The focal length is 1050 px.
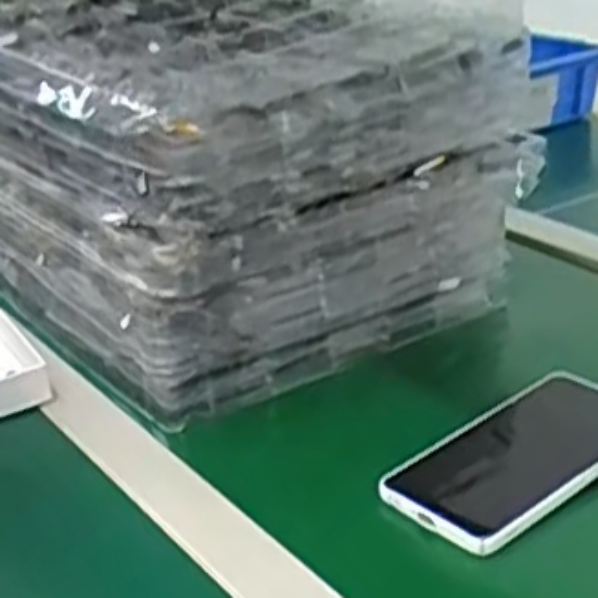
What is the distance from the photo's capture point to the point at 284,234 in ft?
2.193

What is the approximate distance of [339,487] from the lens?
79.5 cm

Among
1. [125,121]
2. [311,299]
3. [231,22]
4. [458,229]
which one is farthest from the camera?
[231,22]

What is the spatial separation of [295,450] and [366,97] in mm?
250

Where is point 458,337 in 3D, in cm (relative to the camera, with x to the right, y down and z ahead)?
(12.0, 2.9, 79.8)

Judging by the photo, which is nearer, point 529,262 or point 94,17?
point 529,262

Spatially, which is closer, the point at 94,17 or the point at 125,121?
the point at 125,121

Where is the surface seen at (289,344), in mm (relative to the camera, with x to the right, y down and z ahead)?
(-6, 31, 715)

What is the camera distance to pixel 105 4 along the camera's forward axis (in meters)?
0.958

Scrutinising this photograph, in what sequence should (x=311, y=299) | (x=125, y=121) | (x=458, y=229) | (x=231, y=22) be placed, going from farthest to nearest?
(x=231, y=22) > (x=458, y=229) > (x=311, y=299) > (x=125, y=121)

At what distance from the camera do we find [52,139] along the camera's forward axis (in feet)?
2.513

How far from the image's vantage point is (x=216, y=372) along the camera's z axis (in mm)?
677

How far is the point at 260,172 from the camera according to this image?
666 millimetres

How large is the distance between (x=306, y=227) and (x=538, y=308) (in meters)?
0.223

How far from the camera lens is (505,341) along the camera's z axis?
2.687ft

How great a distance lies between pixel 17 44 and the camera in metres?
0.864

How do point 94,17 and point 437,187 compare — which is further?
point 94,17

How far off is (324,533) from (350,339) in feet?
0.539

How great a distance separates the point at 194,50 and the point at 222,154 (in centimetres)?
16.8

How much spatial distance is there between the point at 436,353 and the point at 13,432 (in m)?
0.315

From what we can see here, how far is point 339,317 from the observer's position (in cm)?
72.7

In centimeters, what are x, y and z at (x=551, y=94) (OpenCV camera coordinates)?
(27.9, -22.5, 119.2)

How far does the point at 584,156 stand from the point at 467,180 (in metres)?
0.553
